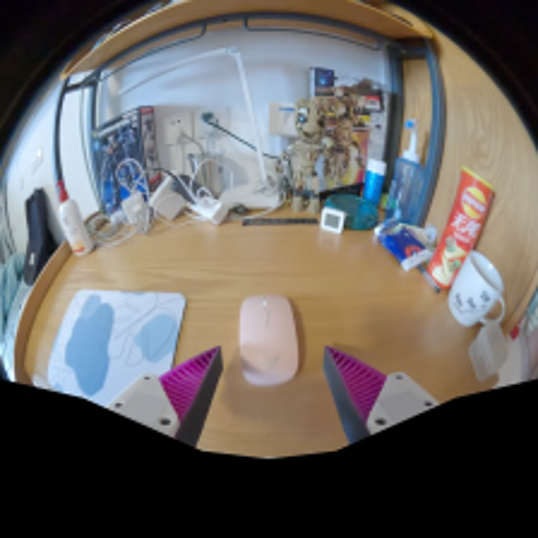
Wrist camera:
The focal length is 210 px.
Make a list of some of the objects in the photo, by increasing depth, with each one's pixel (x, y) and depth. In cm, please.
- pink computer mouse: [267, 327]; 22.6 cm
- blue pump bottle: [407, 188]; 37.5 cm
- small white digital clock: [332, 219]; 39.4 cm
- teal plastic bowl: [361, 214]; 40.5 cm
- white power adapter: [210, 207]; 40.9 cm
- white power adapter: [166, 202]; 41.8 cm
- white power adapter: [133, 207]; 43.3 cm
- white desk lamp: [248, 198]; 47.7 cm

